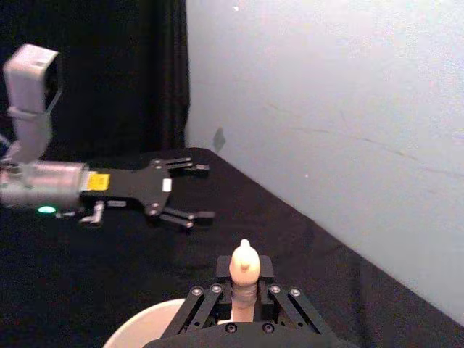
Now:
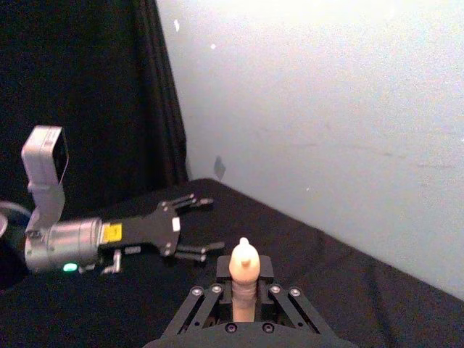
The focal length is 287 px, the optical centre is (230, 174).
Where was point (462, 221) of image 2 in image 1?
[461, 234]
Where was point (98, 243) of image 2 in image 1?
[81, 190]
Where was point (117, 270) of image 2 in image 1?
[97, 221]
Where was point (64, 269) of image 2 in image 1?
[40, 210]
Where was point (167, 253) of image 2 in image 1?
[152, 213]
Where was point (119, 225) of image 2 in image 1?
[107, 175]
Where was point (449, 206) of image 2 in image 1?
[451, 216]
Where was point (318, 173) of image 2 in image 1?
[321, 161]
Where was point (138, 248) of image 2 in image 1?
[123, 202]
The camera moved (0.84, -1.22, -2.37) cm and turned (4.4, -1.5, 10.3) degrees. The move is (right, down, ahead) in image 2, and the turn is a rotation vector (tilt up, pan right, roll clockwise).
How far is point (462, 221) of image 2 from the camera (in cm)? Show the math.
In image 1: (461, 234)
Lens distortion: small
Corrected for the turn = (461, 234) rotated by (-4.4, 1.5, -10.3) degrees = (486, 214)
Shift in x = 486 - 462 = 24 px
Pixels from centre = 486 - 230 = 256 px
Depth = (focal length * move right - pixels from centre * move ahead) / shift = (287 * 0.84 - 256 * (-2.37)) / 24 = (241.08 - (-606.72)) / 24 = 847.8 / 24 = 35.3 cm
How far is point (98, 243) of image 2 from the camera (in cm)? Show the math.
In image 1: (81, 190)
Lens distortion: small
Corrected for the turn = (81, 190) rotated by (-4.4, 1.5, -10.3) degrees = (96, 238)
Shift in y = 238 - 243 = -5 px, too small to triangulate
Estimated depth ≈ 33.8 cm
